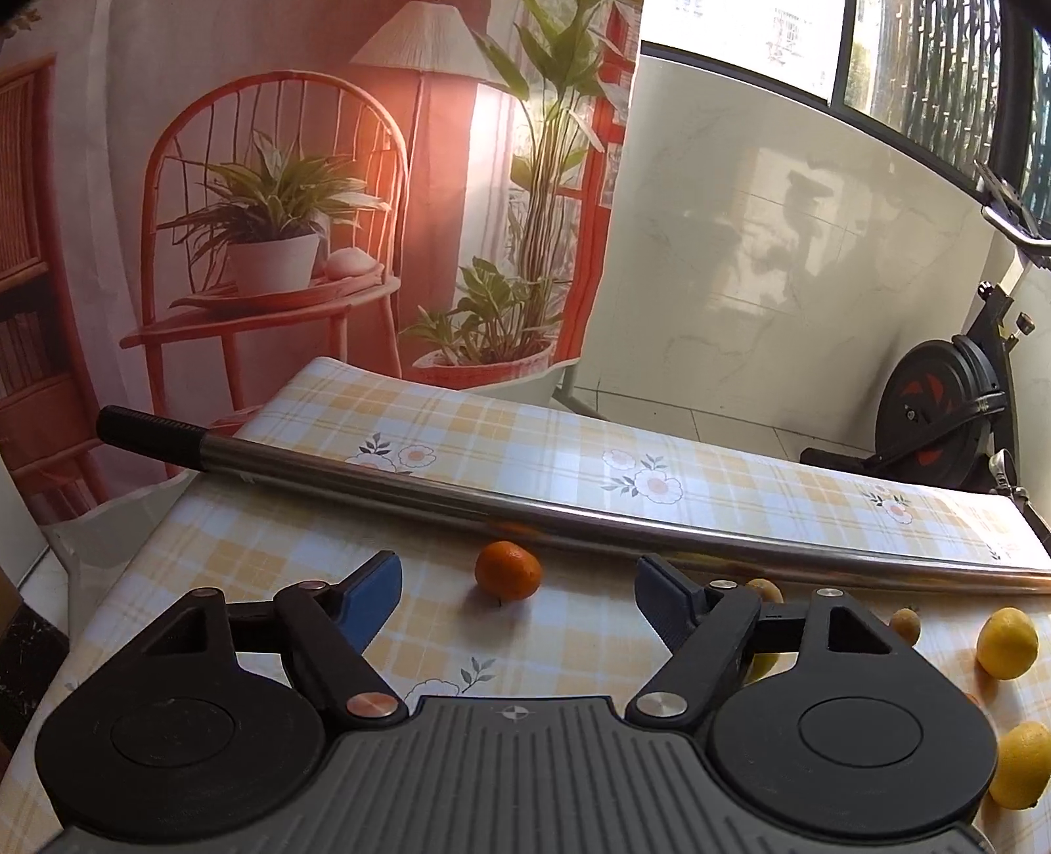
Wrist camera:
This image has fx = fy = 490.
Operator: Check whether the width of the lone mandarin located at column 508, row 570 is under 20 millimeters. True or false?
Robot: false
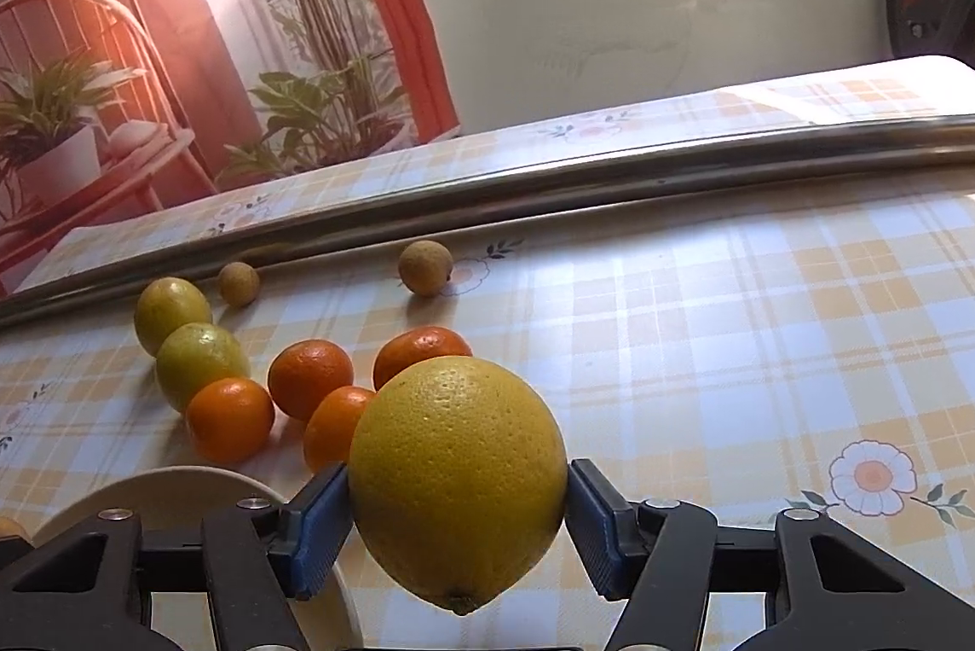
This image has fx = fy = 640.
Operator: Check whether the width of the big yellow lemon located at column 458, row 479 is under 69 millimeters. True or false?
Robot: true
